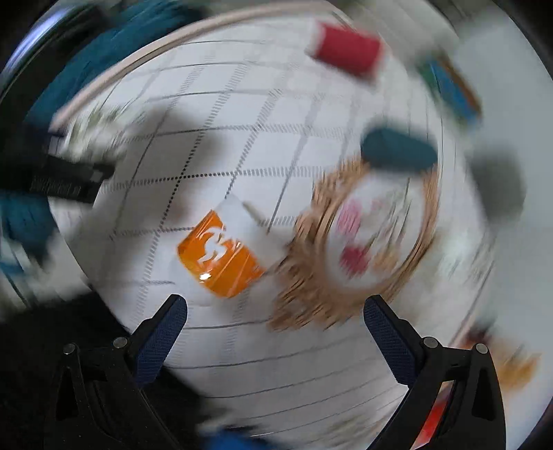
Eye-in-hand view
deeper of the spot at x=449, y=156 and the spot at x=389, y=91: the spot at x=449, y=156
depth to the spot at x=295, y=156: 23.5 cm
farther from camera (the spot at x=396, y=80 vs the spot at x=414, y=153): the spot at x=396, y=80
measured depth of the spot at x=218, y=406: 23.0 cm
the spot at x=271, y=406 camera range: 25.0 cm
Distance (the spot at x=396, y=80, the spot at x=389, y=91): 5.0 cm
